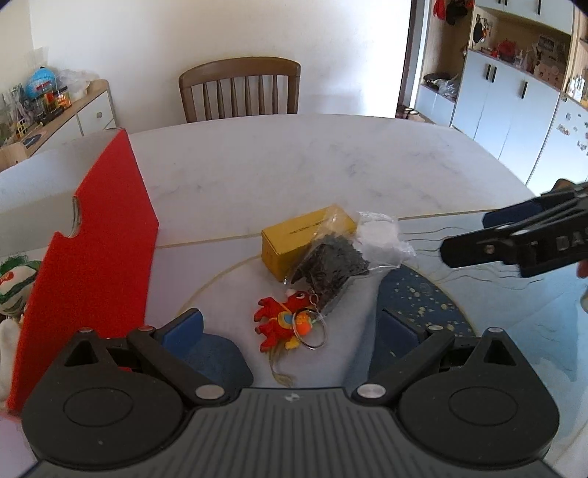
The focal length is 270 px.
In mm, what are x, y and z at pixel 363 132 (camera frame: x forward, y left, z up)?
(420, -121, 185)

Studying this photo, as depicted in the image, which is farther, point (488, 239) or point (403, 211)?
point (403, 211)

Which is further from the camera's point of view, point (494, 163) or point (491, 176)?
point (494, 163)

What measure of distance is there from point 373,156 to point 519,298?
0.265m

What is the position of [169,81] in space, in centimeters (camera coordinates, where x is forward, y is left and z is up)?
(89.1, 49.2, 65.9)

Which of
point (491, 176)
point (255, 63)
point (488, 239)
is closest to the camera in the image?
point (488, 239)

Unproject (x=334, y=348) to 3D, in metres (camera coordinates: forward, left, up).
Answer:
(0.178, -0.030, -0.072)

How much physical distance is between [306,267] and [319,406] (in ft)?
0.428

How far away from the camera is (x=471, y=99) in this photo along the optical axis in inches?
70.42

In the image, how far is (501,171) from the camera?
0.376 m

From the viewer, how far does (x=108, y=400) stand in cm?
4.6

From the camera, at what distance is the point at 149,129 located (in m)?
1.010

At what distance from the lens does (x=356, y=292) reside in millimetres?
210

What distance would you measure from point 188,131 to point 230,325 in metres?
0.364

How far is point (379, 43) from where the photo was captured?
0.931 meters

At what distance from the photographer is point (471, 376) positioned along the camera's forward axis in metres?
0.055

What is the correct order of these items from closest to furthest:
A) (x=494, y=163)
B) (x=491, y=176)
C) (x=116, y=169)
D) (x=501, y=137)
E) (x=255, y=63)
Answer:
(x=116, y=169) < (x=491, y=176) < (x=494, y=163) < (x=255, y=63) < (x=501, y=137)

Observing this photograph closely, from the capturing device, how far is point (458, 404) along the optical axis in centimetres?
4.5

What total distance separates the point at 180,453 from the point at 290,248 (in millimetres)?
166

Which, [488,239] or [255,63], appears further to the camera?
[255,63]

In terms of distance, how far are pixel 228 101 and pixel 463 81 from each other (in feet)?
7.139

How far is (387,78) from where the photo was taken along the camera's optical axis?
1.064 meters

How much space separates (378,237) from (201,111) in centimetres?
99.9
